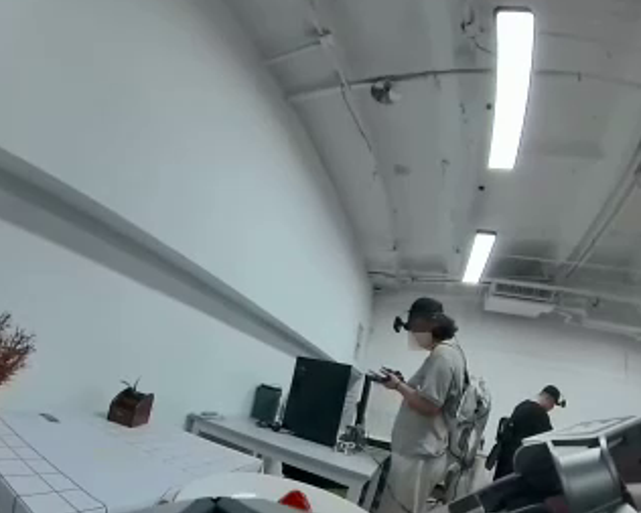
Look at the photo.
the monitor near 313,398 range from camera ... 164.7 cm
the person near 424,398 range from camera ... 141.9 cm
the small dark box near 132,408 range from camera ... 76.3 cm
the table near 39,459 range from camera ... 30.9 cm
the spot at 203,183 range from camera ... 137.6 cm
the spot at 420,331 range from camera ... 172.8 cm
